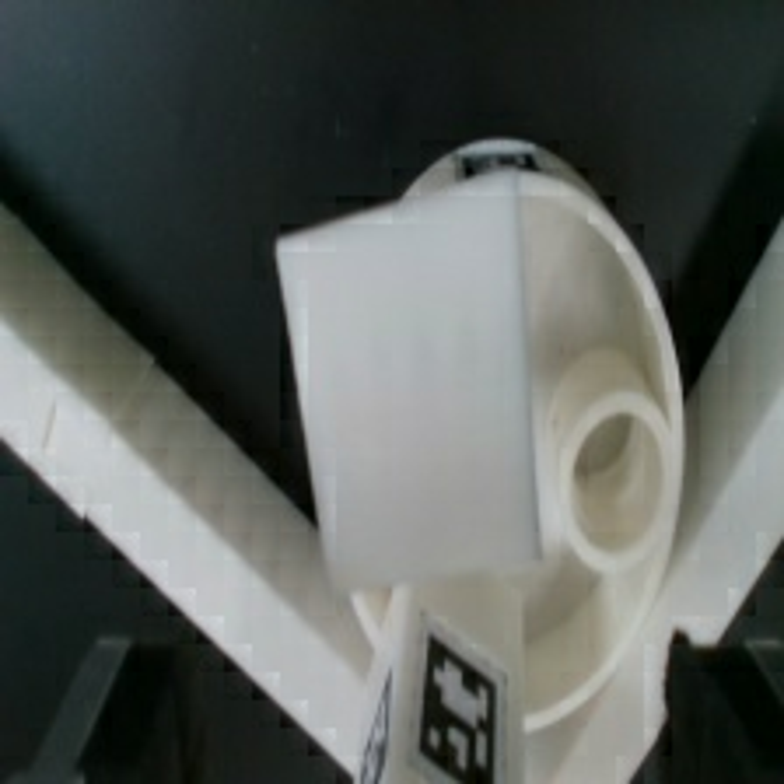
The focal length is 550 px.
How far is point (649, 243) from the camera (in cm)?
17.2
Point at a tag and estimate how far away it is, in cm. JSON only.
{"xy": [456, 701], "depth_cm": 13.8}
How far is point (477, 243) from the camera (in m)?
0.077
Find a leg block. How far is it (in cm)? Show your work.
Pixel: (421, 369)
Endpoints: (299, 395), (525, 370)
Size in pixels = √((525 − 299)² + (395 − 370)²) = 227 px
True size ≈ 3.4 cm
Depth = focal length × true size / size in pixels = 550 × 3.4 / 227 = 8.2 cm
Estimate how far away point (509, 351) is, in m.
0.081
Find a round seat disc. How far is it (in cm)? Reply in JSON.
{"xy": [624, 334], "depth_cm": 16.2}
